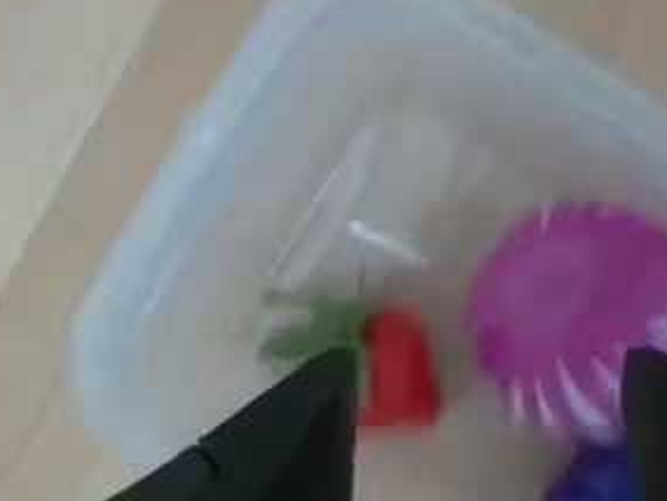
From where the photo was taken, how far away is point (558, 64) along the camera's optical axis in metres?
0.154

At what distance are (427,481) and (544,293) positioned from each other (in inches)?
2.94

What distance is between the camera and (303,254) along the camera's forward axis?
21.2 cm

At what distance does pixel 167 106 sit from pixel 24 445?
10.5 centimetres

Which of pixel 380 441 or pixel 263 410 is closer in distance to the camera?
pixel 263 410

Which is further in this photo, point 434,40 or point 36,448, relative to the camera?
point 36,448

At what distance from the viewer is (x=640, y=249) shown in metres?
0.156

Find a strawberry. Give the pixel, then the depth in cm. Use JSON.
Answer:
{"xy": [392, 366], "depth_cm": 18.3}

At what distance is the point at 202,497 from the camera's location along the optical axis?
2.57 inches

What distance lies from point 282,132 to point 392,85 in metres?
0.033

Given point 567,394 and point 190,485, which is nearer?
point 190,485

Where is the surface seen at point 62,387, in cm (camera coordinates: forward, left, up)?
(22.5, 7.6, -3.9)

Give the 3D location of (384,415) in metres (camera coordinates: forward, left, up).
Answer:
(0.188, -0.013, -0.041)

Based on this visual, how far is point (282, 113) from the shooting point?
21.2 cm

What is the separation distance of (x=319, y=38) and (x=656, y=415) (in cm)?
15.1

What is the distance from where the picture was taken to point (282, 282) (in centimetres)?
21.3

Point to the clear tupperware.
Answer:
[200,237]

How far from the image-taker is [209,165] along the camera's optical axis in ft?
0.707

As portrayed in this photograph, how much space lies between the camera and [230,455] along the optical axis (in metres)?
0.073
